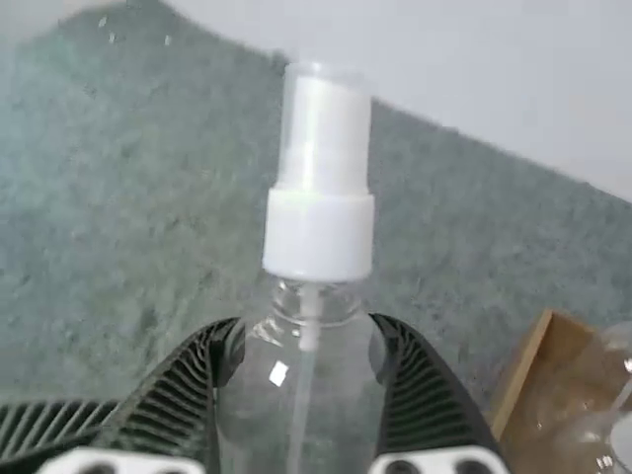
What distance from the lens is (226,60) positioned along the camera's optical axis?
0.536 meters

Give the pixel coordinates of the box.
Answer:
[548, 365]

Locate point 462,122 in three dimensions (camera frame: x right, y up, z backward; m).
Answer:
(0.157, 0.132, -0.509)

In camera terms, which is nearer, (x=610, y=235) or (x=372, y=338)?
(x=372, y=338)

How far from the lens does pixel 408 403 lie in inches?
3.62

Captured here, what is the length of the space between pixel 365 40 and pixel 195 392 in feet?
1.647

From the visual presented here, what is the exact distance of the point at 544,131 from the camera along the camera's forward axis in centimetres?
47.7

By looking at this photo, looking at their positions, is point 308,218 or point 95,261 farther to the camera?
point 95,261

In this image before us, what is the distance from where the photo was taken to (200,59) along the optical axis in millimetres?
544

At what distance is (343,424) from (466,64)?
18.10 inches

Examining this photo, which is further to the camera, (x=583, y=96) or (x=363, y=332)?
(x=583, y=96)

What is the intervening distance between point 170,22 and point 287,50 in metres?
0.165

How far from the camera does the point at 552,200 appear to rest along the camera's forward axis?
44.8 cm

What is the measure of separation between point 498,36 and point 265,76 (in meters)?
0.252

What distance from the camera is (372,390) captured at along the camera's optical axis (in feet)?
0.351

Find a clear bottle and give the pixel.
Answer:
(309,386)

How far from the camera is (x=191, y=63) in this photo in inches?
21.23

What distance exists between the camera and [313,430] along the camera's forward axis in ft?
0.338

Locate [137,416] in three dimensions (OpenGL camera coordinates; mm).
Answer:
(-36, -34, -85)
